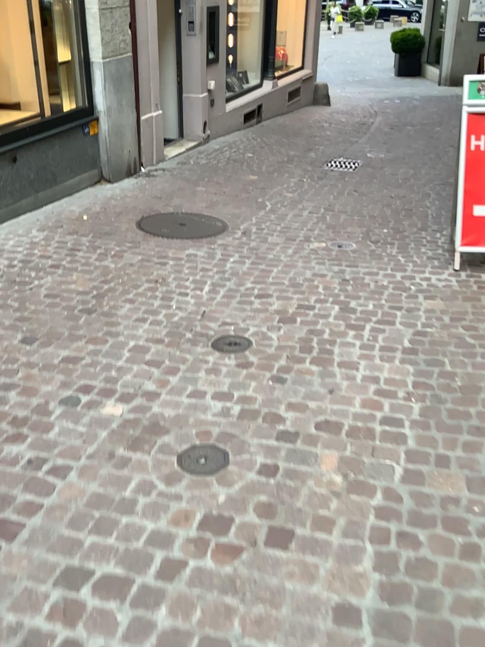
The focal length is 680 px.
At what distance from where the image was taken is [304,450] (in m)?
2.55

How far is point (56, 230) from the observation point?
191 inches

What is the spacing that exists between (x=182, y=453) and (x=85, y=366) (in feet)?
2.65

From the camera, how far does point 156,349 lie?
3.29 meters

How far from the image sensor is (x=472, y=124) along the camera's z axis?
4284 mm

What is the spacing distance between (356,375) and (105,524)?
134 cm

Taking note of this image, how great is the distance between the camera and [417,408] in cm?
279

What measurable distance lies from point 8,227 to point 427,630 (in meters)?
3.99

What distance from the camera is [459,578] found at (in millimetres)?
1986

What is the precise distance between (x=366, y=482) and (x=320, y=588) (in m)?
0.51

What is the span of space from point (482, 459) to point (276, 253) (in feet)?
7.94

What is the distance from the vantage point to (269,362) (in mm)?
3175

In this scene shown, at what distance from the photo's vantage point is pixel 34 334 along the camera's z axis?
3379mm

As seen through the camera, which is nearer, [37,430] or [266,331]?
[37,430]

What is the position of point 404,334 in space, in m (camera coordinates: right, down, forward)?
(0.80, 0.05, 3.42)

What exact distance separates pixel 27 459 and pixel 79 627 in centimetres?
80

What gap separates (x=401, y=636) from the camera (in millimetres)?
1812

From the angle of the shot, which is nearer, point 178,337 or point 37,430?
point 37,430

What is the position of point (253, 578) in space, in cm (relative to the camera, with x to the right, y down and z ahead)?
(3, 72, 197)

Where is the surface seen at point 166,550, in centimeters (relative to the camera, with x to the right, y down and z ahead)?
(-23, 68, 208)
